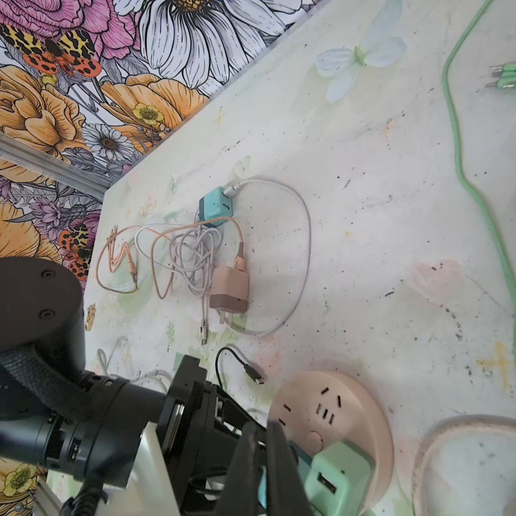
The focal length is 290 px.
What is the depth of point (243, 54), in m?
0.49
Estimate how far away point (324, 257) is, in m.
0.29
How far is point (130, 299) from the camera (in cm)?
57.4
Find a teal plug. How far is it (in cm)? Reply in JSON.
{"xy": [339, 477], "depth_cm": 17.0}
